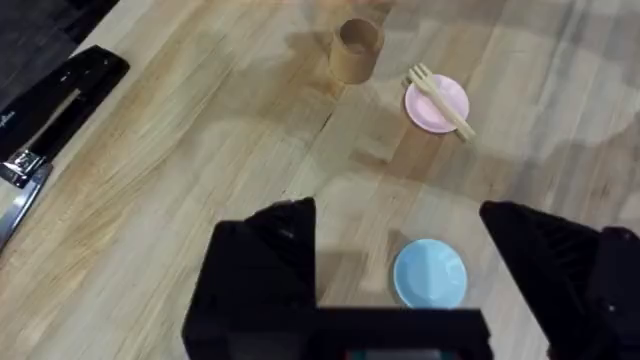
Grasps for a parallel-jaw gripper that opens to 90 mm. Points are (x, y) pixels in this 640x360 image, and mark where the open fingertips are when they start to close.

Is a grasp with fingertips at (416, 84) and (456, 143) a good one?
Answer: No

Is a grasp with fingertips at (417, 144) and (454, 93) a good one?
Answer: No

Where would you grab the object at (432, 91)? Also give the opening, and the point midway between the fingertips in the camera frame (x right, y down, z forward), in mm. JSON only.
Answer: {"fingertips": [[399, 106], [469, 100]], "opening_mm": 90, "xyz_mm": [147, -100, 455]}

